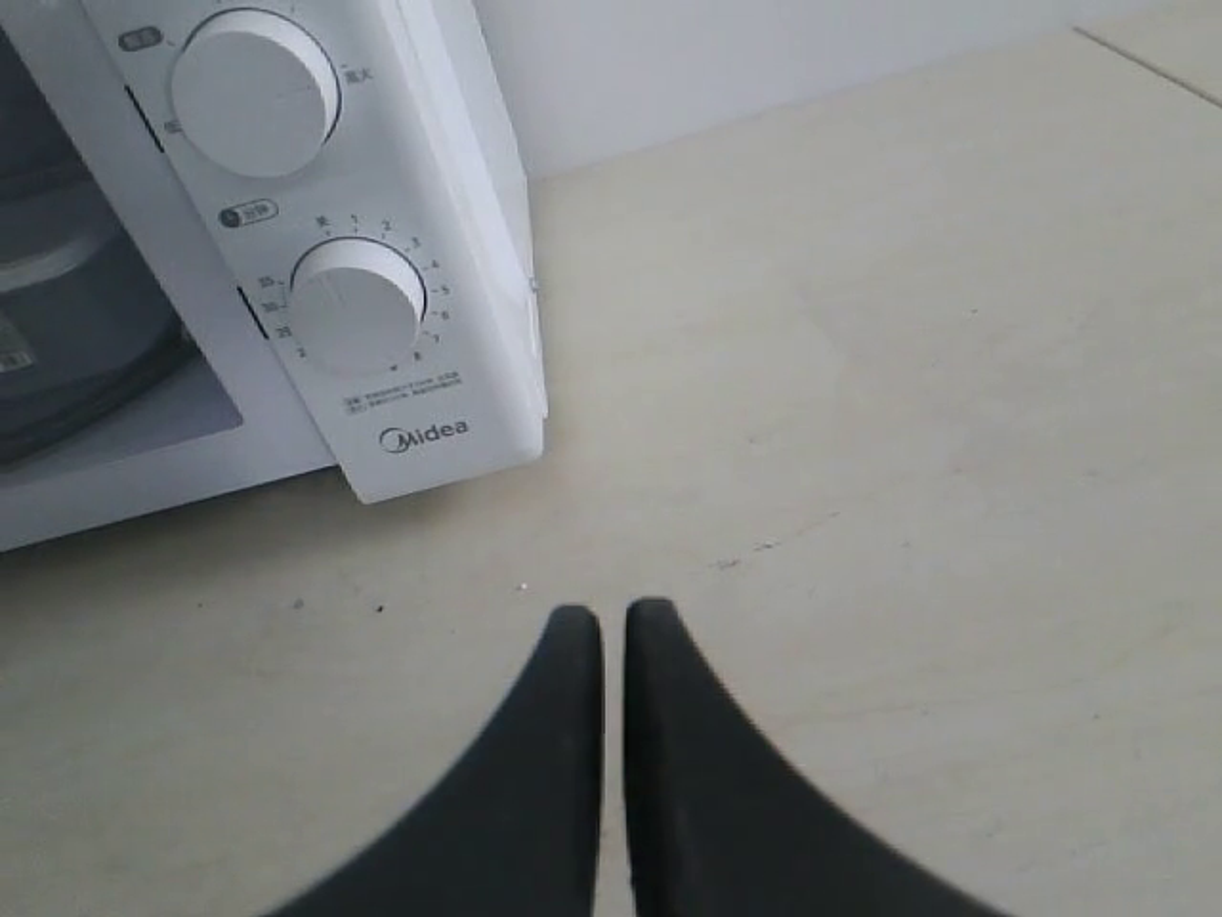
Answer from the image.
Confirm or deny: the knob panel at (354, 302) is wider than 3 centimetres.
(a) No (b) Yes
(b)
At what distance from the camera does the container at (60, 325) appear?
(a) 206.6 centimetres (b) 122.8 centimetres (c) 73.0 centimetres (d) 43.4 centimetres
(d)
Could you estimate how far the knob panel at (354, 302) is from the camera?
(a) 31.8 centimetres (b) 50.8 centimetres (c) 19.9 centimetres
(a)
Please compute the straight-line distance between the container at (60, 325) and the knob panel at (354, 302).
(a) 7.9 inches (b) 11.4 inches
(a)
